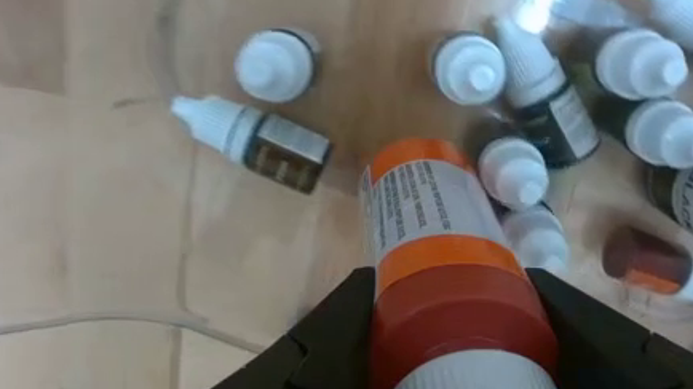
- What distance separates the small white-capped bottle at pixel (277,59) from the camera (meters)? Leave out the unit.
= 0.132
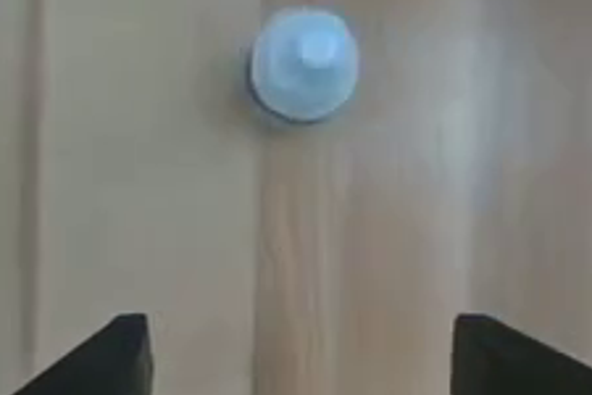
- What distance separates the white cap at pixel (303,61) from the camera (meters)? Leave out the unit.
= 0.127
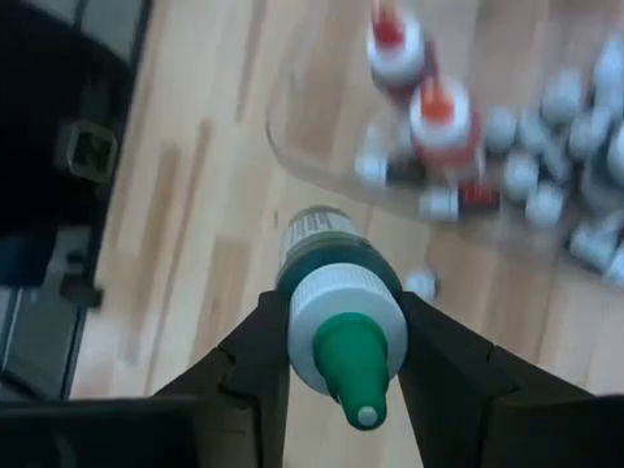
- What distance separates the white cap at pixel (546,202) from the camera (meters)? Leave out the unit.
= 0.221
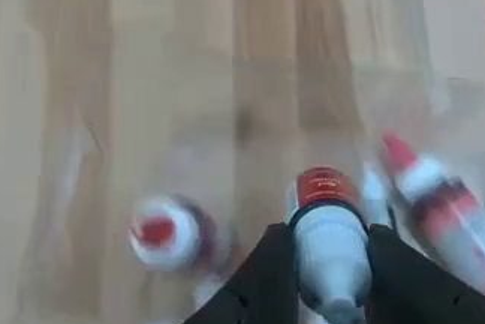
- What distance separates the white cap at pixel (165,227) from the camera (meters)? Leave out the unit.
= 0.206
